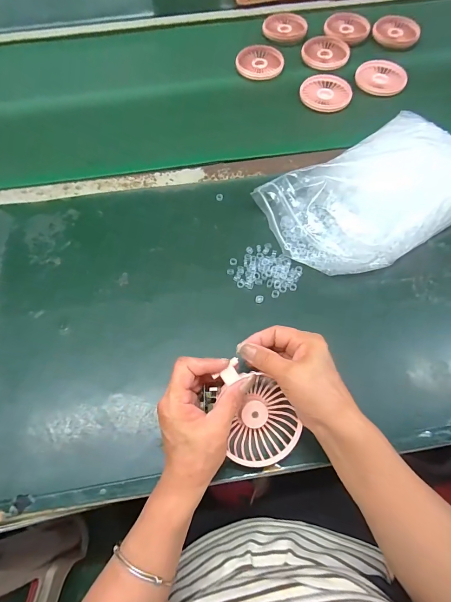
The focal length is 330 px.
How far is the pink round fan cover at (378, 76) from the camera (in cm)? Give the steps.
Edges: (354, 78), (408, 78)
Actual size ≈ 9.6 cm
Size in the image = 408 − 354 = 54 px
Depth = focal length × actual size / size in the image = 330 × 9.6 / 54 = 58.7 cm
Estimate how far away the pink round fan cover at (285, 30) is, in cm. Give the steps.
Edges: (261, 28), (308, 28)
Actual size ≈ 9.3 cm
Size in the image = 308 − 261 = 47 px
Depth = focal length × actual size / size in the image = 330 × 9.3 / 47 = 65.3 cm
